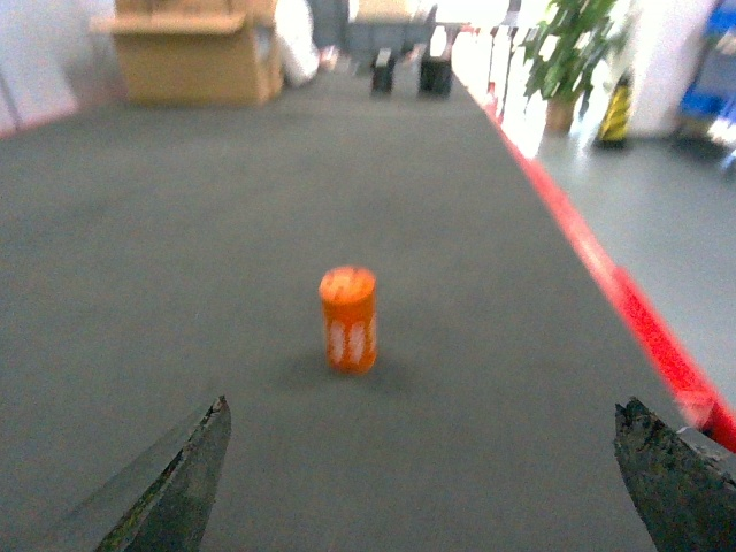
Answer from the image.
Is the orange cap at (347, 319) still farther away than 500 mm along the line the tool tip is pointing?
No
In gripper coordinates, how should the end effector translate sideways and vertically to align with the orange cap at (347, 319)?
Left by 3.4 cm and down by 13.4 cm
